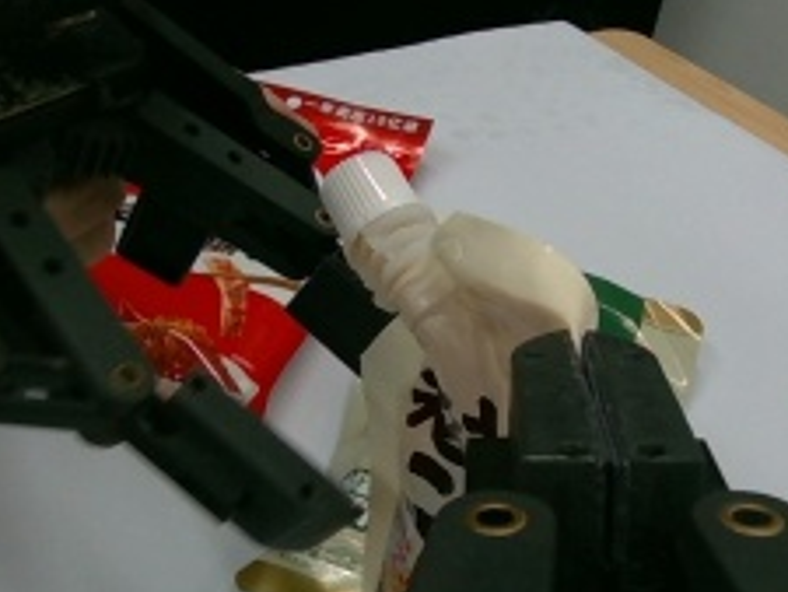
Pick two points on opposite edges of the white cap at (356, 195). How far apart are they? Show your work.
True span ≈ 1.4 cm
Opposite edges: (332, 210), (401, 169)
Apparent span = √((401 - 332)² + (210 - 169)²) = 80 px
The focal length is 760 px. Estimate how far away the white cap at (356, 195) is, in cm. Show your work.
Distance from the camera = focal length · true span / apparent span = 760 · 1.4 / 80 = 13.3 cm
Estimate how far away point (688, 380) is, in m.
0.318
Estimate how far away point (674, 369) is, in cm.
31.6
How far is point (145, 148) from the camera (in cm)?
16.4
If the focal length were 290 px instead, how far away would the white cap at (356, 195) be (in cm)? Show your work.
Distance from the camera = focal length · true span / apparent span = 290 · 1.4 / 80 = 5.1 cm
